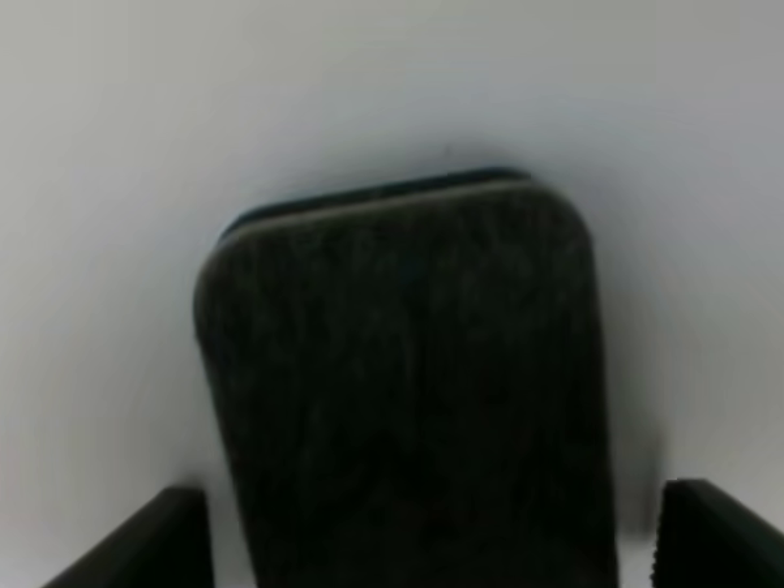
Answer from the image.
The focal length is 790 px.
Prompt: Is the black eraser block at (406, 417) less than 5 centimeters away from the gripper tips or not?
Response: Yes

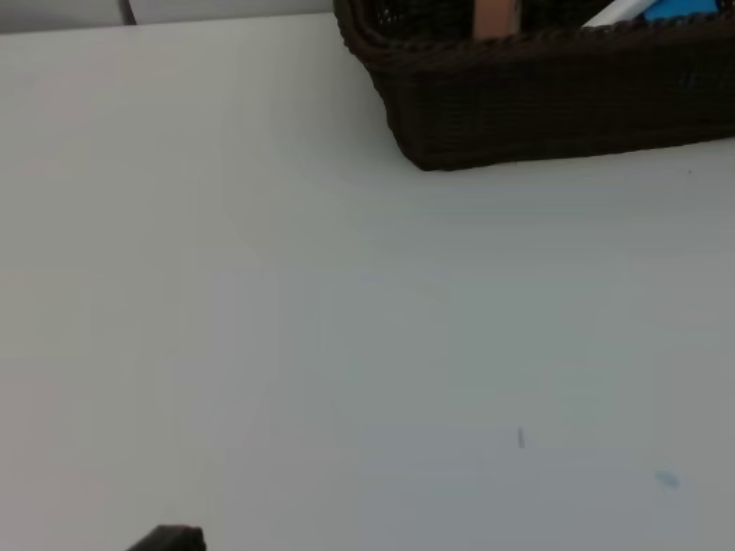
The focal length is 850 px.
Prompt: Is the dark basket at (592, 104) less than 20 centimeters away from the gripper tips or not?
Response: No

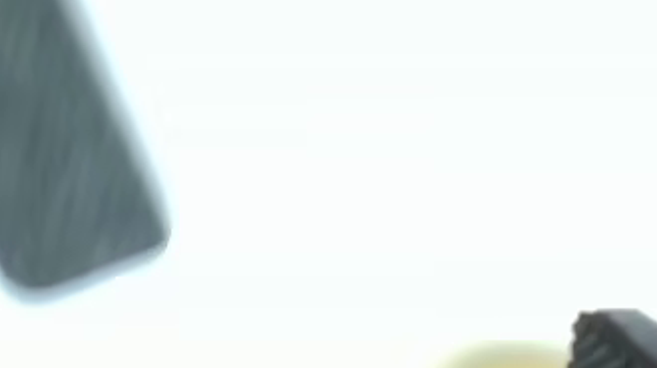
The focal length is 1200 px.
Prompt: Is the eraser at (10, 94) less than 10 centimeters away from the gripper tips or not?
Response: No

